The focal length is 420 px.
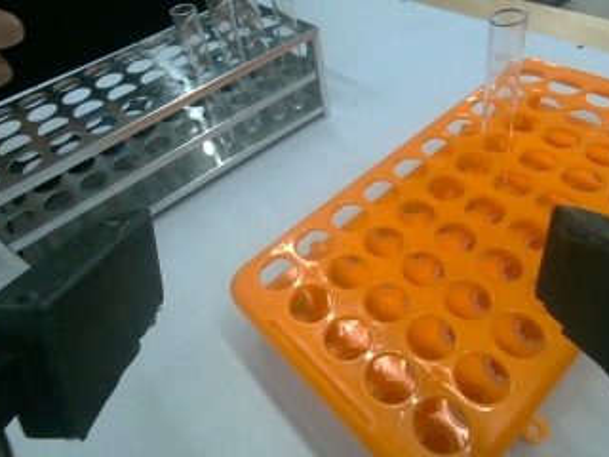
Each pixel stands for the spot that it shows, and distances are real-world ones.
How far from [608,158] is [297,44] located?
202 mm

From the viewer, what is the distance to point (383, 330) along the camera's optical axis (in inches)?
6.28

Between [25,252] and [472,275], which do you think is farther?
[25,252]

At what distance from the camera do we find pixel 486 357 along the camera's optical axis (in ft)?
0.483

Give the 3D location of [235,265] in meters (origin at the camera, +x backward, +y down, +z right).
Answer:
(-0.256, 0.023, -0.042)

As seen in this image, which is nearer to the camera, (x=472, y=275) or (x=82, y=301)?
(x=82, y=301)

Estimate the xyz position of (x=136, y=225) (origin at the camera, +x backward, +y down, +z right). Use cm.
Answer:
(-8.5, -0.1, -3.4)

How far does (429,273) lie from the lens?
0.580 ft

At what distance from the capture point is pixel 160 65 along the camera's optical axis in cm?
28.5

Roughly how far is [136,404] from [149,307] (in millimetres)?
149

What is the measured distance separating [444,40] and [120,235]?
39.6 centimetres

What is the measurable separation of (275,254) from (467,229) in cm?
8.9

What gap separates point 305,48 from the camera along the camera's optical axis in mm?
307

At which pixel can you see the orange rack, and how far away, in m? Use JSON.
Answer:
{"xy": [450, 286], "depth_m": 0.168}

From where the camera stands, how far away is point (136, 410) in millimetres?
207

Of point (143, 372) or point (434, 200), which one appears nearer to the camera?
point (434, 200)

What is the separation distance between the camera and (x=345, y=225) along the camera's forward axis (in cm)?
20.1

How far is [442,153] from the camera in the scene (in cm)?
22.3
